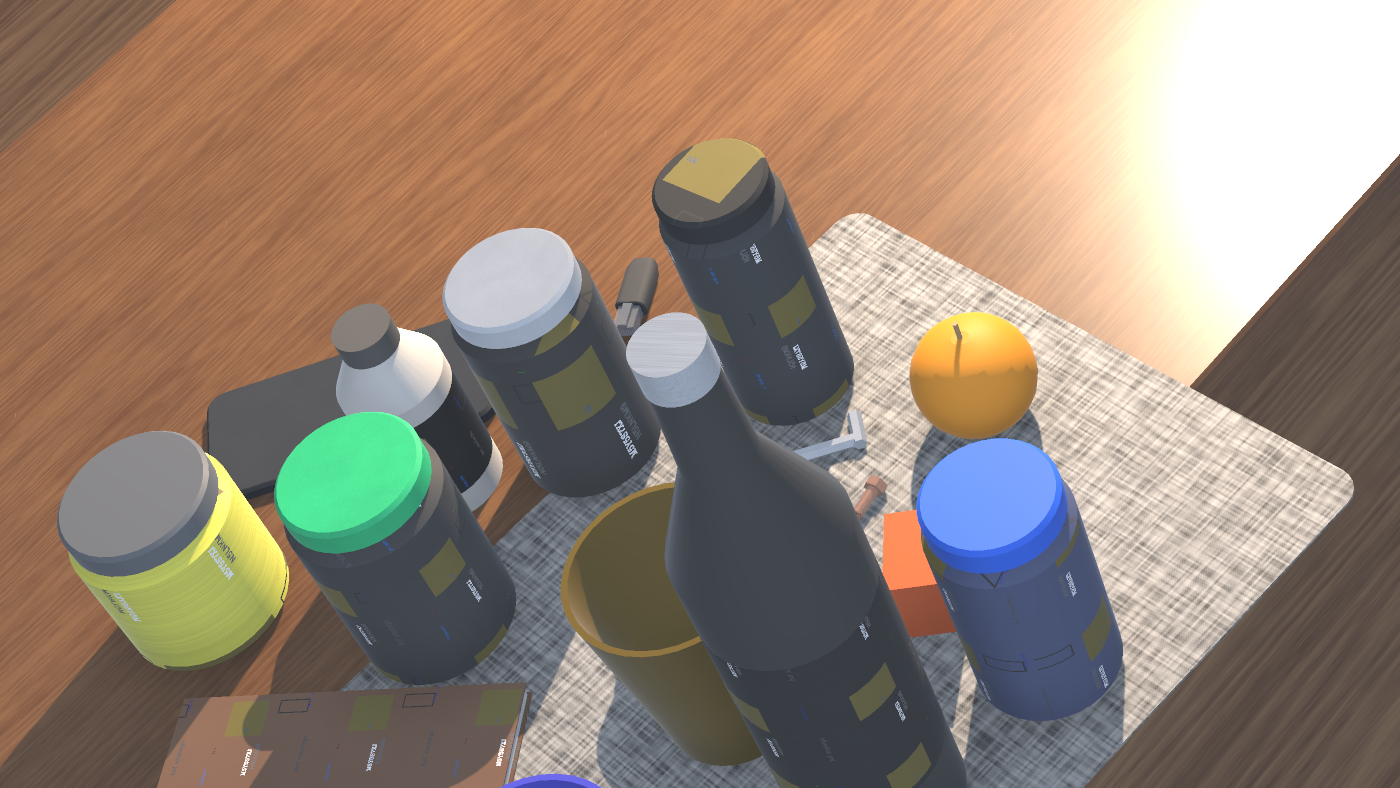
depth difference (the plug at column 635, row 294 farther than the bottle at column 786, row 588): 0.39 m
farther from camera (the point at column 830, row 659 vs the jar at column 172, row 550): the jar at column 172, row 550
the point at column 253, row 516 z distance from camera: 1.35 m
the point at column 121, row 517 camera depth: 1.31 m
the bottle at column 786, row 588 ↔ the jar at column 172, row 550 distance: 0.39 m
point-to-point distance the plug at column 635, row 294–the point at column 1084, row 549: 0.36 m
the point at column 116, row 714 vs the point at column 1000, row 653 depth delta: 0.21 m
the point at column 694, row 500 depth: 1.02 m
